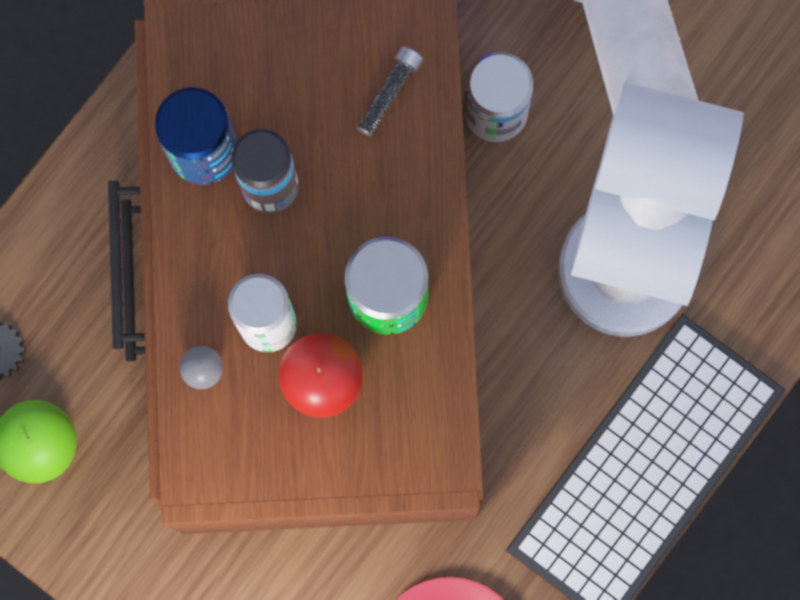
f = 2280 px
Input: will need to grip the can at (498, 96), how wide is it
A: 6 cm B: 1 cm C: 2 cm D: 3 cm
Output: A
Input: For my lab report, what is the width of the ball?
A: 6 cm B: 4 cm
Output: B
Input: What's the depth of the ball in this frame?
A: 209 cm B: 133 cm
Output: A
